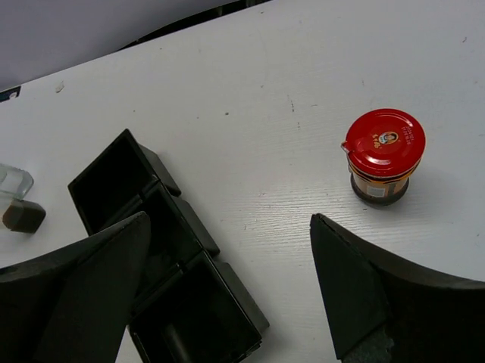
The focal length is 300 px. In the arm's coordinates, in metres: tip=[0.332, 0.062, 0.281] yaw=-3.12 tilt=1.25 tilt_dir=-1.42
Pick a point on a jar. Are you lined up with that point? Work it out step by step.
Jar: at (383, 155)
Where the gripper would land if lowered vertically: (315, 262)
Error right in the image ≈ 0.086 m
Error up in the image ≈ 0.078 m
Image right, in the arm's axes = (cos(yaw), sin(yaw)) = (cos(-3.12), sin(-3.12)) = (-1.000, -0.022)
Image up, in the arm's axes = (-sin(yaw), cos(yaw)) = (0.022, -1.000)
Move = error right * image right + error up * image up = 0.086 * (-1.000, -0.022) + 0.078 * (0.022, -1.000) = (-0.084, -0.080) m
New position = tip + move = (0.332, 0.062) + (-0.084, -0.080) = (0.248, -0.018) m
Length of the move = sqrt((-0.084)^2 + (-0.080)^2) = 0.116 m
Lined up (within 0.02 m)? 0.116 >= 0.02, so no
